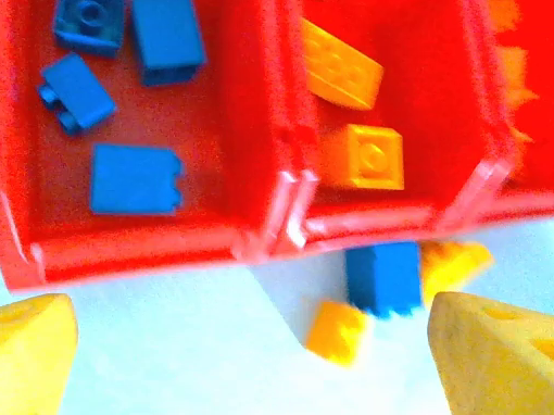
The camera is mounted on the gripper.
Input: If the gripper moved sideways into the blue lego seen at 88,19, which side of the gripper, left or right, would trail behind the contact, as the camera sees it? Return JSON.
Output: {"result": "right"}
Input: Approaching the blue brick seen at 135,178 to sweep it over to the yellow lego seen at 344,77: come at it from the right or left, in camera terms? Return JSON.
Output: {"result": "left"}
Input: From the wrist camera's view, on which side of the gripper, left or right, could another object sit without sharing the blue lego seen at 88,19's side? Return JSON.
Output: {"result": "right"}
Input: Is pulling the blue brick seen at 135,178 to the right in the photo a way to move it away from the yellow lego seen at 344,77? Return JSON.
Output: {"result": "no"}
